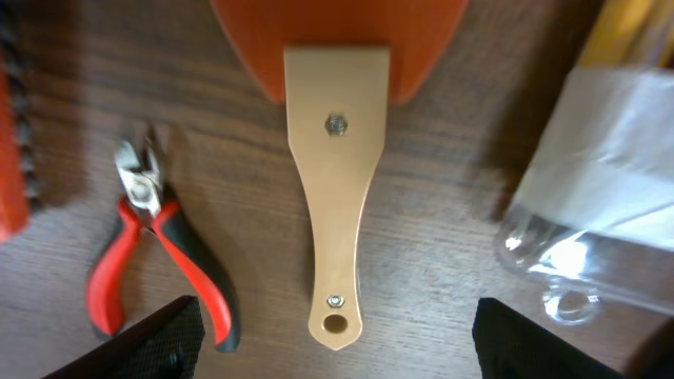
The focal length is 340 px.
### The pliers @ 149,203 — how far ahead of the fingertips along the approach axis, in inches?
Roughly 2.0 in ahead of the tips.

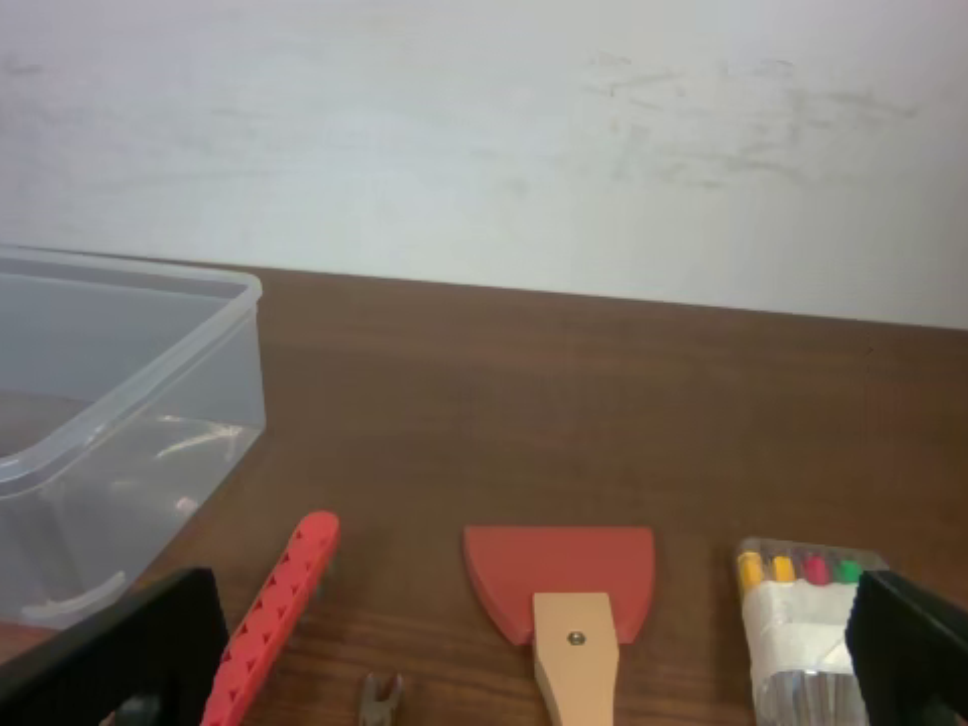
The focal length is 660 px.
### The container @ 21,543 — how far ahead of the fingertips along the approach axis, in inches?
Roughly 4.8 in ahead of the tips.

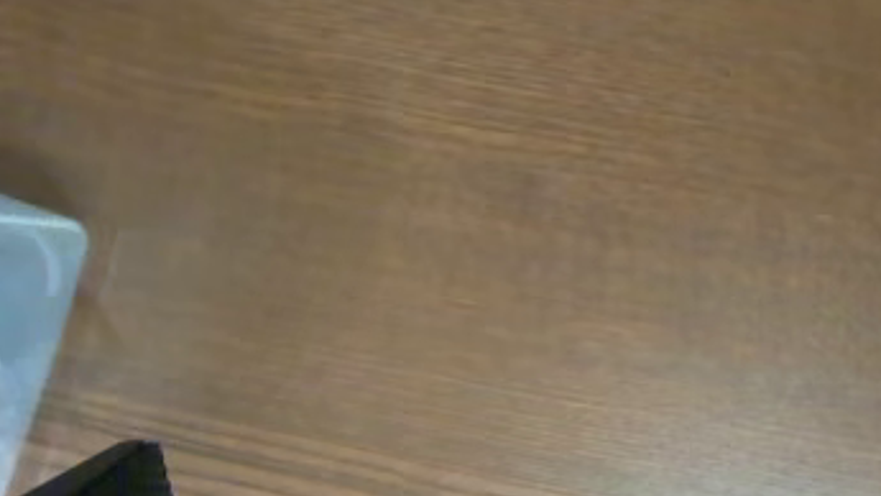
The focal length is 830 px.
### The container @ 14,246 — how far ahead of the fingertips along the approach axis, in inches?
Roughly 7.8 in ahead of the tips.

